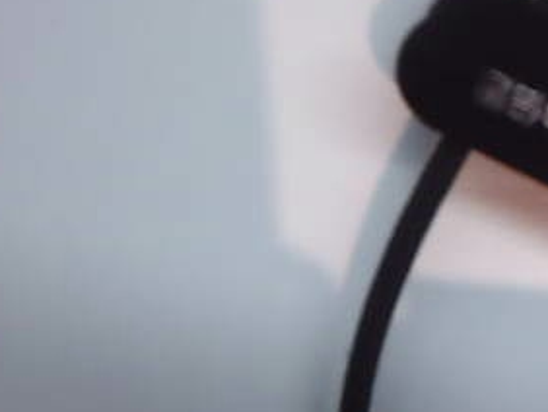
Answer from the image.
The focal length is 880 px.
Question: Tell me how far into the scene the spot at [517, 391] sits, measured from the camera.
Options: 10.4 cm | 4.8 cm
Answer: 10.4 cm

Question: Roughly how far is the spot at [517, 391] from the spot at [317, 57] in the actual scene?
Options: 2.6 cm | 14.9 cm | 8.3 cm | 4.6 cm
Answer: 4.6 cm

Question: Looking at this photo, what's the depth of the spot at [168, 226]?
Options: 10.9 cm | 5.5 cm
Answer: 10.9 cm

Question: Quick one: depth of the spot at [232, 335]?
Options: 19.8 cm | 11.0 cm
Answer: 11.0 cm

Question: Give the 3D distance separating the spot at [232, 335] and the spot at [383, 24].
Options: 2.1 cm | 4.1 cm | 1.0 cm
Answer: 4.1 cm

Question: In this picture, how far from the camera is the spot at [473, 142]?
Options: 13.9 cm | 9.0 cm
Answer: 9.0 cm

Question: What distance is the spot at [442, 203] from the camera at?
Options: 9.7 cm | 17.1 cm | 5.5 cm
Answer: 9.7 cm

